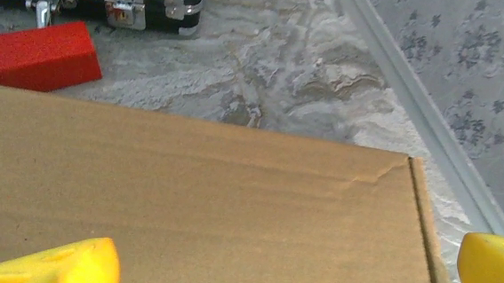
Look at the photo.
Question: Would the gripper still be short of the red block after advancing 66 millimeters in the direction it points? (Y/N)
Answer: Y

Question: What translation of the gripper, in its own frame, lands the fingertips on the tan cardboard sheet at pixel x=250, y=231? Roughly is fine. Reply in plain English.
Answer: You'd move 18 millimeters left, 48 millimeters down and 59 millimeters forward.

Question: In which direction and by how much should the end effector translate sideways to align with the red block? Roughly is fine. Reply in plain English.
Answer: 151 millimeters left, approximately.

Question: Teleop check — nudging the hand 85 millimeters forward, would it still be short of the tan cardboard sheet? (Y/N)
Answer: N

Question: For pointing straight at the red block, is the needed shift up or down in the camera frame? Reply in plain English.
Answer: Go up to aim at the red block.

